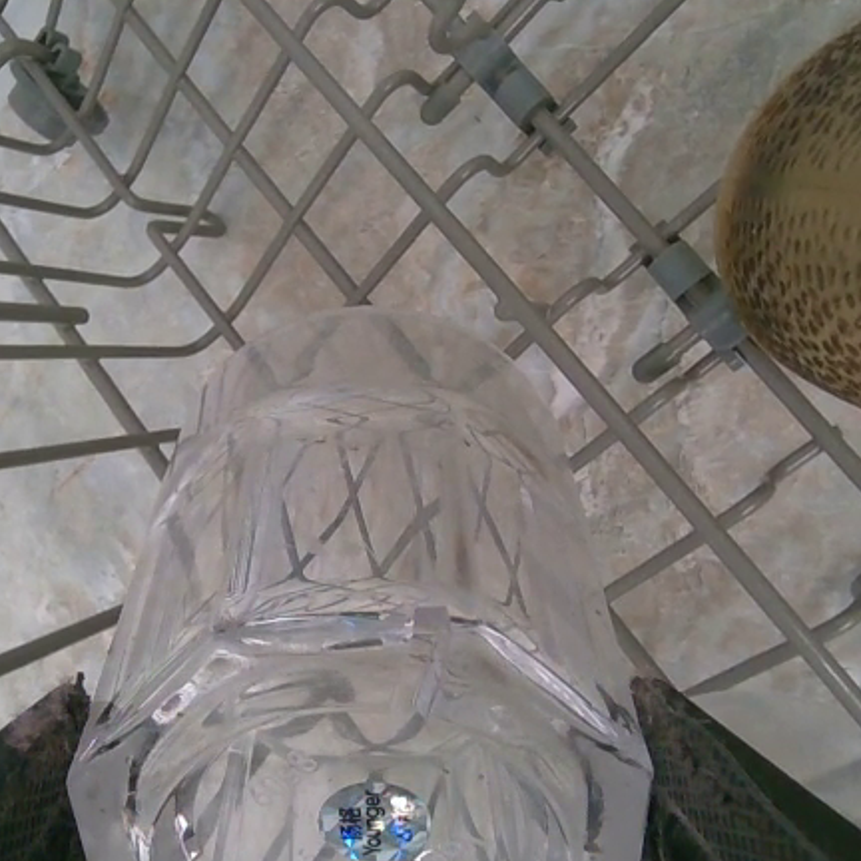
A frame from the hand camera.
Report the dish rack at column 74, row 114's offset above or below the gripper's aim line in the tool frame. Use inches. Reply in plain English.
The up/down move of the end effector in its own frame that lines it up with the dish rack at column 74, row 114 is 2.1 inches up.

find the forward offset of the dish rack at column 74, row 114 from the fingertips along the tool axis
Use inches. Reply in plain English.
The approach-axis offset between the TCP and the dish rack at column 74, row 114 is 9.0 inches.

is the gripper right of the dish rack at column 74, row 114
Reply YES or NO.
YES

